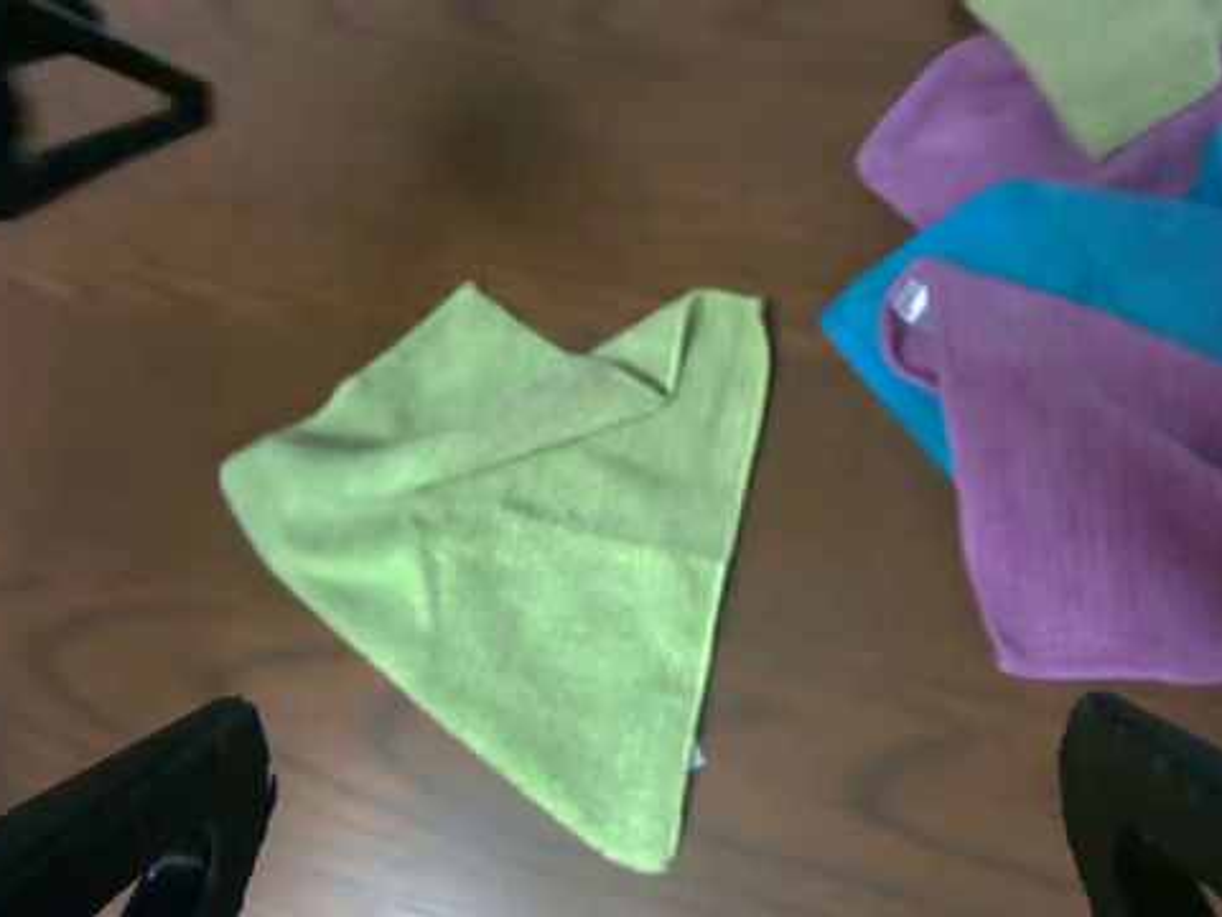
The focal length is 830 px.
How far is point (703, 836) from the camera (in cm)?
37.3
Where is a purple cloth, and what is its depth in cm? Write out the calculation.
Location: (1205, 536)
Opposite edges: (1120, 675), (1210, 362)
Span in pixels = sqrt((1210 - 1120)^2 + (675 - 362)^2) = 326 px
Physical span: about 14.9 cm
Distance from the camera = focal length * physical span / span in pixels = 830 * 14.9 / 326 = 37.9 cm
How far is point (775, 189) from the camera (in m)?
0.487
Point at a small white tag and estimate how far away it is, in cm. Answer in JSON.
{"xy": [910, 301], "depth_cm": 42.6}
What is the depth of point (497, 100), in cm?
54.0
